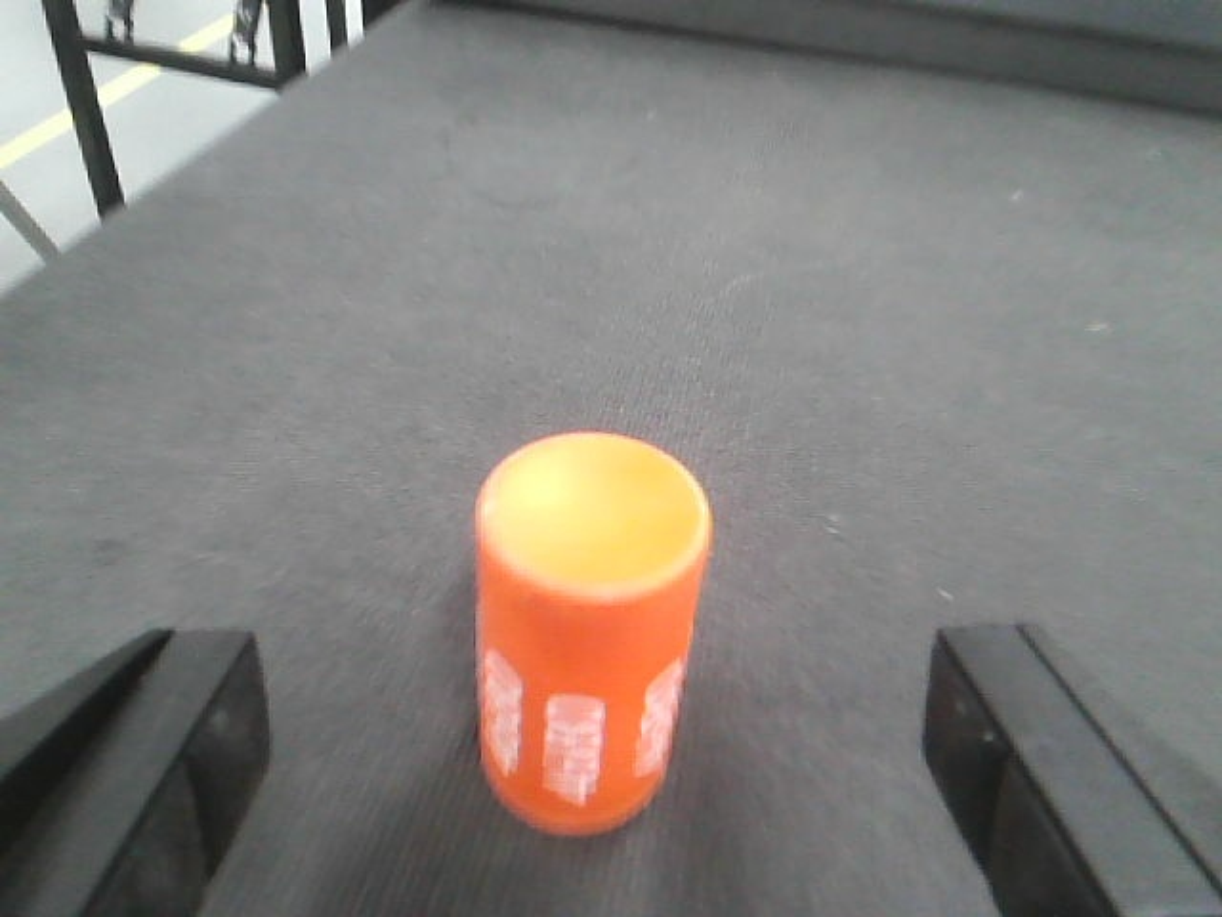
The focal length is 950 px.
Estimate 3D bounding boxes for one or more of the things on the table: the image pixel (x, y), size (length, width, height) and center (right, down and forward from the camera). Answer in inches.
- orange plastic bottle: [592, 547], [1.6, 1.6, 3.2], [-0.3, 1.5, 7.7] in

